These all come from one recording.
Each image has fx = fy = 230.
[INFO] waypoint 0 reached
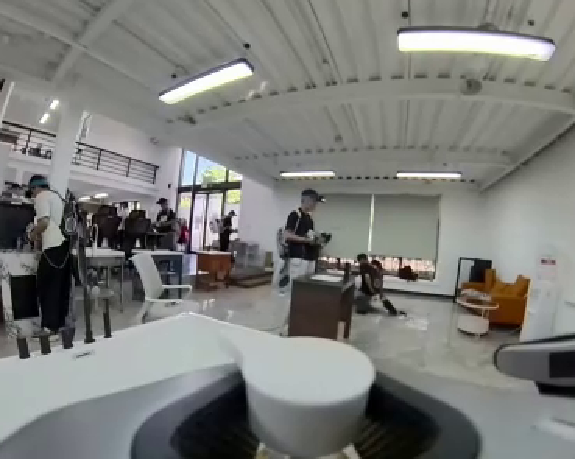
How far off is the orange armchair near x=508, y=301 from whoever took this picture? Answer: about 2.57 m
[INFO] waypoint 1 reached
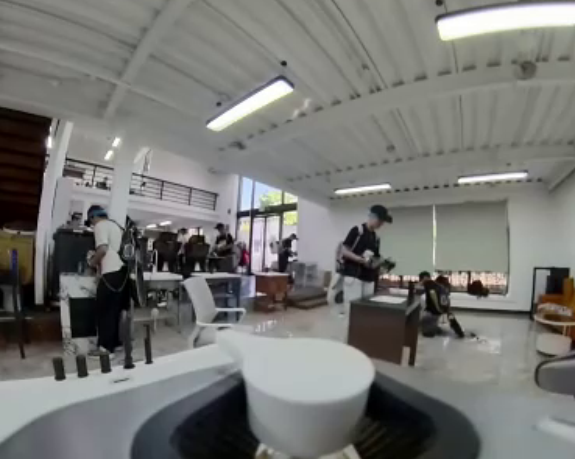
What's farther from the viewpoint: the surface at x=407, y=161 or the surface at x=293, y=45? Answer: the surface at x=407, y=161
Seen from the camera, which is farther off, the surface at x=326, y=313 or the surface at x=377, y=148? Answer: the surface at x=326, y=313
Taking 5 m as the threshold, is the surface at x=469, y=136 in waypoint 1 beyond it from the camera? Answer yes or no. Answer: no
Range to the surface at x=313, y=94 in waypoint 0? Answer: about 2.45 m
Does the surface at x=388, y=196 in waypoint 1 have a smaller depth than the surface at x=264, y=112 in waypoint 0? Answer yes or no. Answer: no
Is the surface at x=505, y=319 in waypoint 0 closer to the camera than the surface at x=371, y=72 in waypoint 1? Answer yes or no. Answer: no
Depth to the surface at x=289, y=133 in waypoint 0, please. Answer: about 3.68 m
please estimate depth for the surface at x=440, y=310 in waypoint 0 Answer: about 3.71 m
